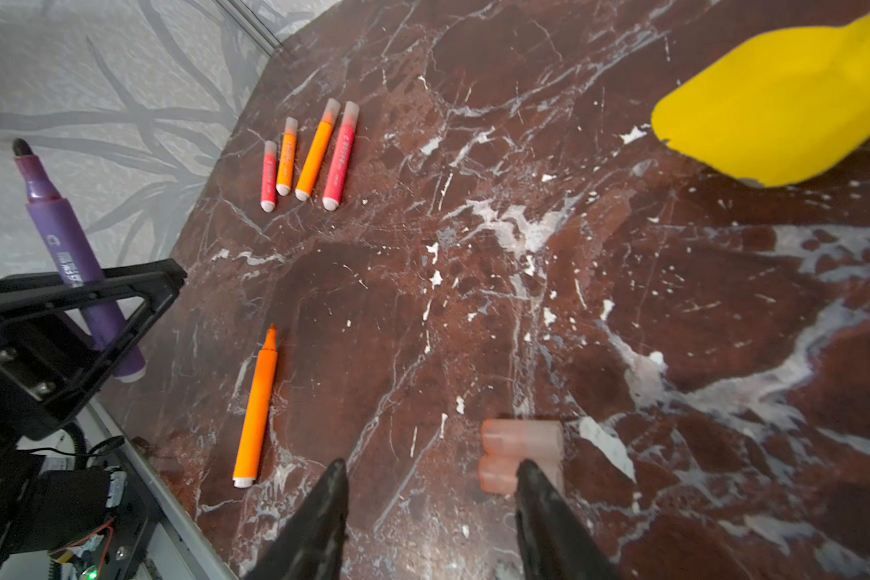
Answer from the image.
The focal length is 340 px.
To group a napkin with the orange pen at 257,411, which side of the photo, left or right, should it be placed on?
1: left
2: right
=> 1: left
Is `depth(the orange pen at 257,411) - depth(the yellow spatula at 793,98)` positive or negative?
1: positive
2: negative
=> 1: positive
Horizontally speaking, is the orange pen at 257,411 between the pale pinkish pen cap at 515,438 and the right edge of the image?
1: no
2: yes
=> 1: no
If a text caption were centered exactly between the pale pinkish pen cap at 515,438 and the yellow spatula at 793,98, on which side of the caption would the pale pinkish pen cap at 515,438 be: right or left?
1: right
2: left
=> 2: left
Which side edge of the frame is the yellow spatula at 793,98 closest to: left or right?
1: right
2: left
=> 1: right
